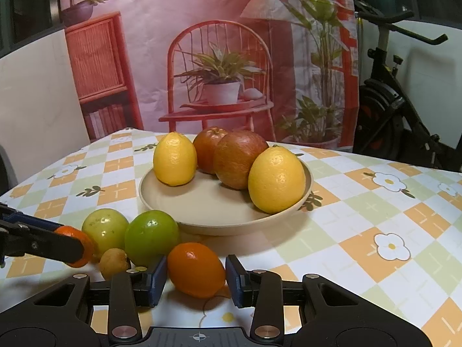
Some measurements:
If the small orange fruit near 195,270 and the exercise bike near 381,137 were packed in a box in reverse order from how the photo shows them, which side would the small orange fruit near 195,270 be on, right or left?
right
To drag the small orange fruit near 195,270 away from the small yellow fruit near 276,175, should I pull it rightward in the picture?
no
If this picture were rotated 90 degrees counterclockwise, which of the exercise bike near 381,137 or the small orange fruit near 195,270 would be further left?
the exercise bike
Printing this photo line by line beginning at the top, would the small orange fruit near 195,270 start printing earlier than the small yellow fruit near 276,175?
no
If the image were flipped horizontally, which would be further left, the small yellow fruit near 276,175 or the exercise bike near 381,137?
the exercise bike
